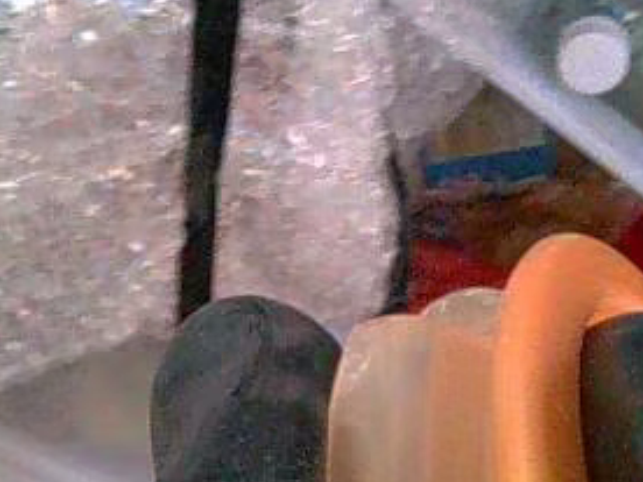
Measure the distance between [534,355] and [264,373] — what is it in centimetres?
2.6

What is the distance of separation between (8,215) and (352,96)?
0.314 ft

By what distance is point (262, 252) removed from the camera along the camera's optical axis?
289 millimetres

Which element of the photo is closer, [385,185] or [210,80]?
[210,80]

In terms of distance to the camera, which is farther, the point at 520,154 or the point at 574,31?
the point at 520,154

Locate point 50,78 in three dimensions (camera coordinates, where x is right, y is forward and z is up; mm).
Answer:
(-61, 220, 36)

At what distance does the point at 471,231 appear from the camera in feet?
1.929

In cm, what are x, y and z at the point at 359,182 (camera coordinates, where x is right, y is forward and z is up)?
(1.2, 28.5, 1.7)

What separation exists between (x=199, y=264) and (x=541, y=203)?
0.349 metres

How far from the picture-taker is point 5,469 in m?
0.698

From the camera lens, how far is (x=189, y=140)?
9.63 inches

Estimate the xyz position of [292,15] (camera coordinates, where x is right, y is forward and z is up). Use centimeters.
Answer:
(-0.7, 23.5, 5.5)

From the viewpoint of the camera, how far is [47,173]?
236 mm

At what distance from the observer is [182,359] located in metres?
0.108

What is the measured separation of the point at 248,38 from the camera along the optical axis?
0.761 ft

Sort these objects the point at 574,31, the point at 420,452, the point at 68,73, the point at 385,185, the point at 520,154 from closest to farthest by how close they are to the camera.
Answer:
the point at 420,452 → the point at 68,73 → the point at 385,185 → the point at 574,31 → the point at 520,154

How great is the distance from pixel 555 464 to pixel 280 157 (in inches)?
7.75

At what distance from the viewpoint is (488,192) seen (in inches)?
22.83

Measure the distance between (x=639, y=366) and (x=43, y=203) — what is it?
191mm

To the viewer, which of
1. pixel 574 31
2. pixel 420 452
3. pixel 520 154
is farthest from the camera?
pixel 520 154

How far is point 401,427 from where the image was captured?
80mm

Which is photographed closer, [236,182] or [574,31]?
[236,182]
